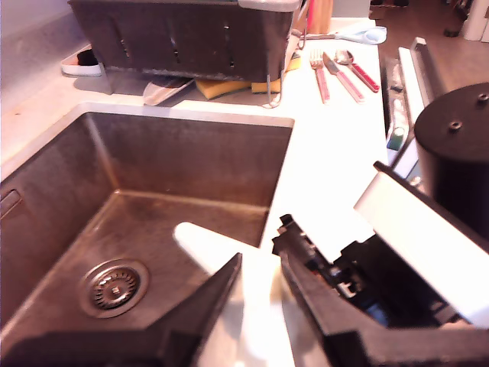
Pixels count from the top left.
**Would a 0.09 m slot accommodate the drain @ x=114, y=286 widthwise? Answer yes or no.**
no

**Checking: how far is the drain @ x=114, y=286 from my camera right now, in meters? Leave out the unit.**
0.585

